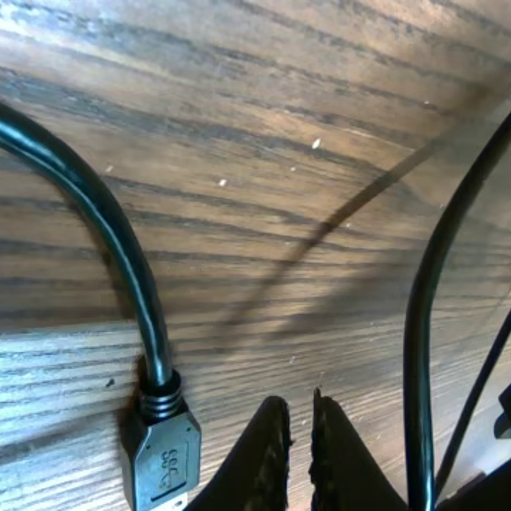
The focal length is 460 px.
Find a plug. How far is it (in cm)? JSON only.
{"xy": [159, 432], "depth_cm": 9.7}
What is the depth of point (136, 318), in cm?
8.2
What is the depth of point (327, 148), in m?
0.088
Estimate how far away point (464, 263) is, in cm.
16.1
